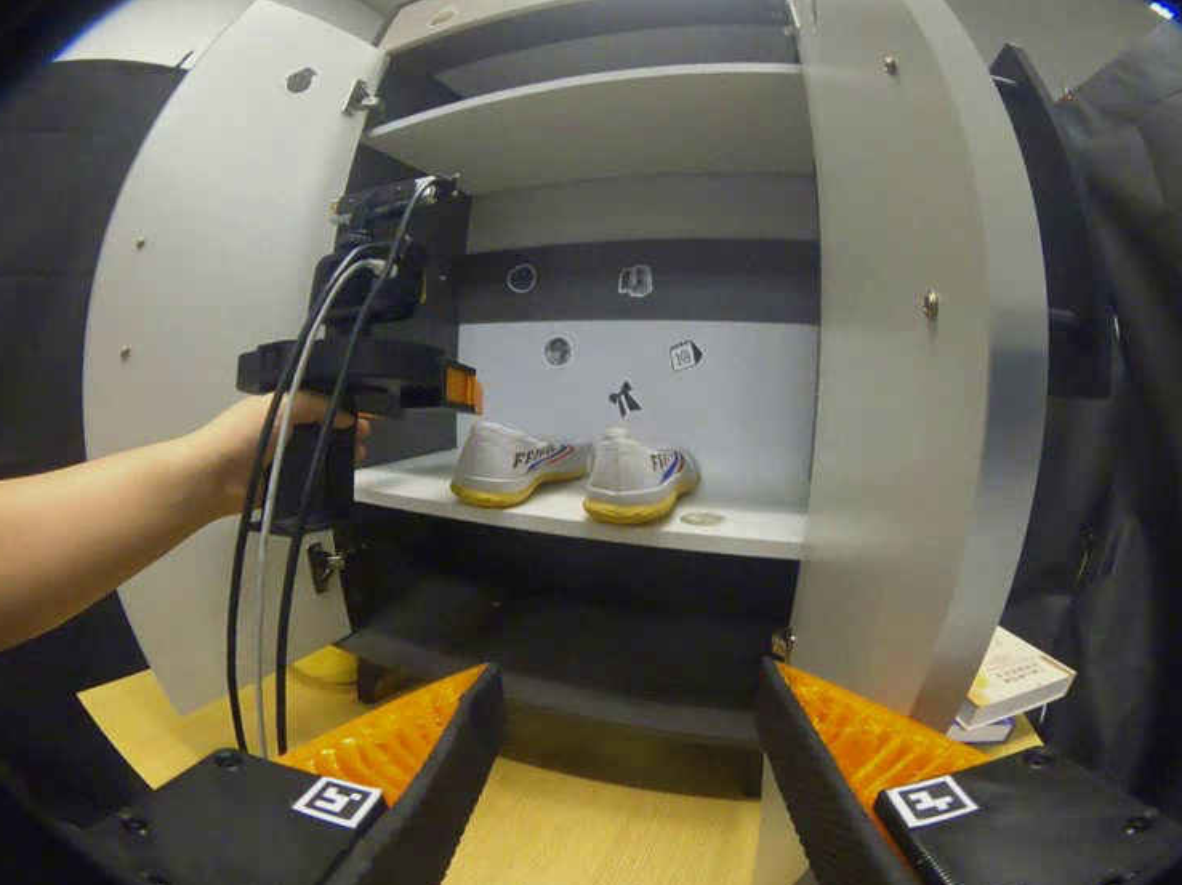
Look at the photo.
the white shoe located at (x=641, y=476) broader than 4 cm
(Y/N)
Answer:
Y
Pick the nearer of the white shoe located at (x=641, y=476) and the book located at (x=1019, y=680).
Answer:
the white shoe
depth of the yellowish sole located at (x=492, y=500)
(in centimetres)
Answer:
42.2 cm
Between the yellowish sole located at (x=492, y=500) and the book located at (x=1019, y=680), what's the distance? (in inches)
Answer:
26.6 in
